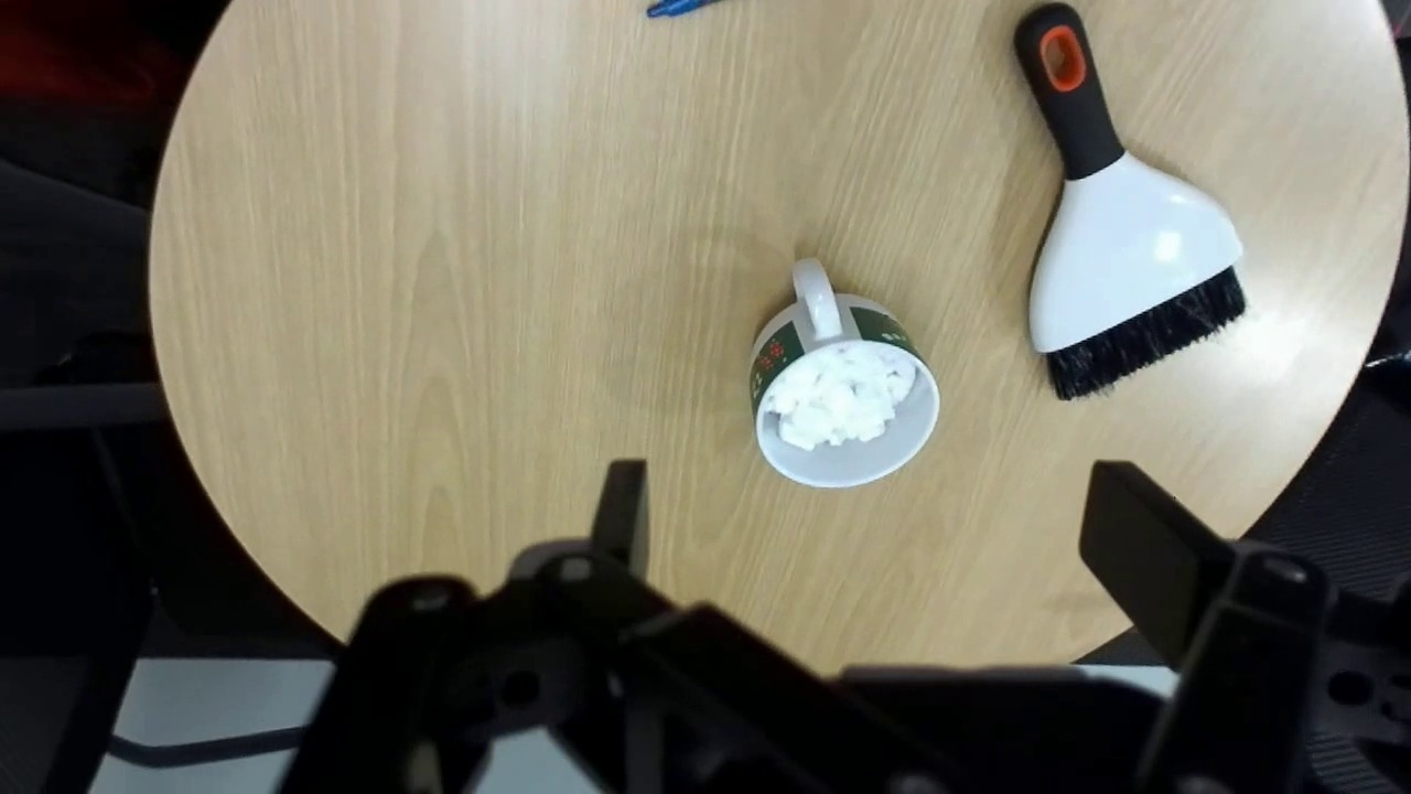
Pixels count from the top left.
Looking at the picture, what's the actual width of the cup @ (x=825, y=321)? (in cm) Around 13.6 centimetres
